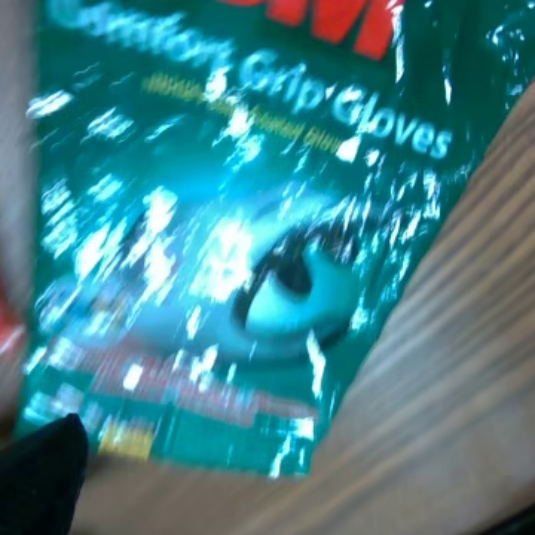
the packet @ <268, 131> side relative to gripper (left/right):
left
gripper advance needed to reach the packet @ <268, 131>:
81 mm
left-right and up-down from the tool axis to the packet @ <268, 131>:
16 mm left and 47 mm up
